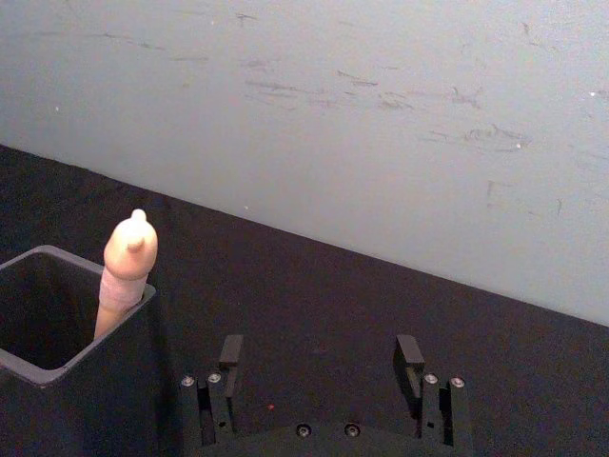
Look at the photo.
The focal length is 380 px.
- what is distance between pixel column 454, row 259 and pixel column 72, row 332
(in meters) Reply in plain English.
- The 3D distance between pixel column 454, row 259 and pixel column 72, row 332 comes to 0.354 m.
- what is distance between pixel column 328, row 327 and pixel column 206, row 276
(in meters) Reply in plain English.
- The 3D distance between pixel column 328, row 327 and pixel column 206, row 276 comes to 0.127 m.
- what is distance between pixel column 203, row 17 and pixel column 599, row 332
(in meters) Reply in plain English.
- The 3D distance between pixel column 203, row 17 and pixel column 599, row 332 comes to 0.492 m.
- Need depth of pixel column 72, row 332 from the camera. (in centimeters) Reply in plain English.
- Pixel column 72, row 332 appears at a camera distance of 18.7 cm.
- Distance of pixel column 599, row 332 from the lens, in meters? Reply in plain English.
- Pixel column 599, row 332 lies at roughly 0.347 m from the camera.
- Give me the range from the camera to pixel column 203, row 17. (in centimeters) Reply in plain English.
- In camera coordinates, pixel column 203, row 17 has a depth of 37.8 cm.
